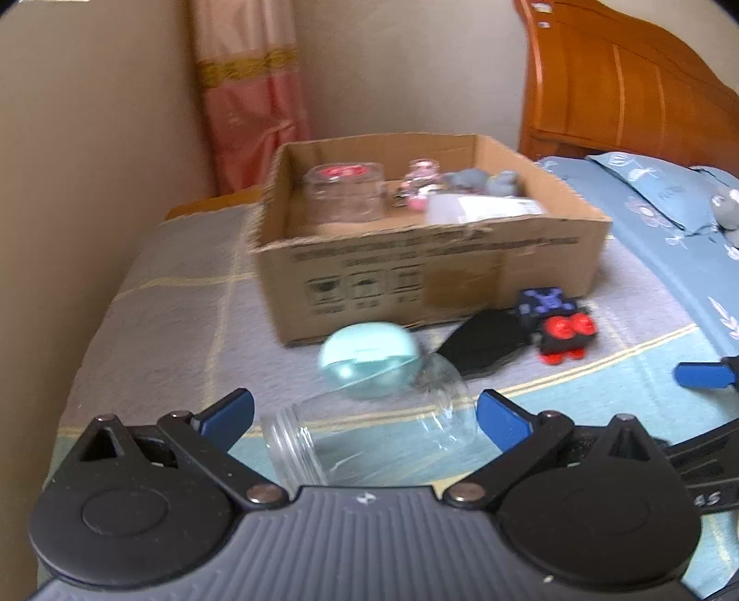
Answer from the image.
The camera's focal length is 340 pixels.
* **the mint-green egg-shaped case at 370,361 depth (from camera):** 0.189 m.
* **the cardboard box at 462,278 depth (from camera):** 0.209 m.
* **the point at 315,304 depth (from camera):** 0.203 m.
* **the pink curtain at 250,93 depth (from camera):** 0.585 m.
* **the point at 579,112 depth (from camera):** 0.781 m.
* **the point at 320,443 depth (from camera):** 0.175 m.
